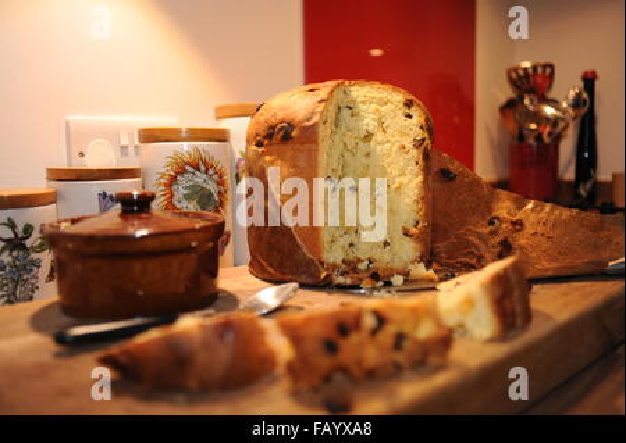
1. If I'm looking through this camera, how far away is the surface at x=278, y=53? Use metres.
approximately 0.807 metres
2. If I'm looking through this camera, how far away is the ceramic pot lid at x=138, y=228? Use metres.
approximately 0.481 metres
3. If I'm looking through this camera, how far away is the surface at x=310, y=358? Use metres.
approximately 0.412 metres
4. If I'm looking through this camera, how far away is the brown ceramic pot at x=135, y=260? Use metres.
approximately 0.476 metres
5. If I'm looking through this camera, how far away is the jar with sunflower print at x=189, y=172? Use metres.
approximately 0.635 metres
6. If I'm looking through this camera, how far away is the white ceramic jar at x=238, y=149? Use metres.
approximately 0.707 metres
